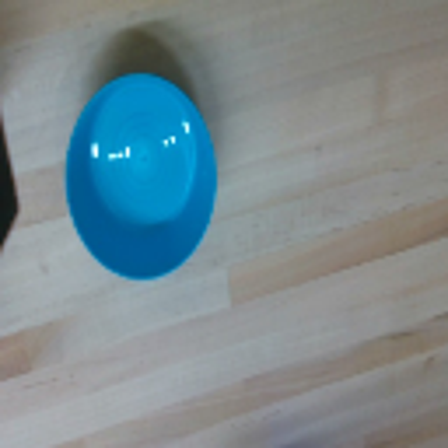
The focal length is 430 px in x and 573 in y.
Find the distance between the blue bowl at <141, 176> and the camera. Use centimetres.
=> About 38 centimetres
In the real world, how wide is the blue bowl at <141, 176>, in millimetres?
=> About 118 millimetres
